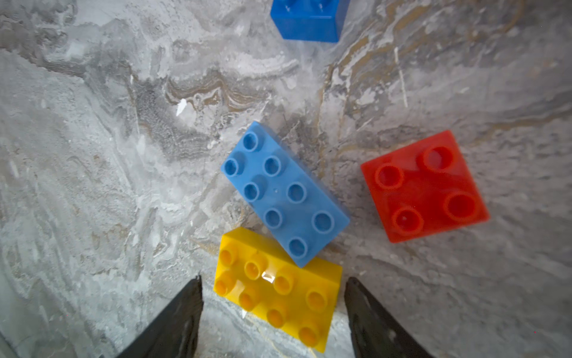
### You're looking through the wrist camera. How would you move to aim straight at the yellow brick seen at (x=295, y=303)? Round it.
right: 1 cm, then down: 0 cm

### Find the depth of the yellow brick seen at (x=295, y=303).
A: 9 cm
B: 15 cm
A

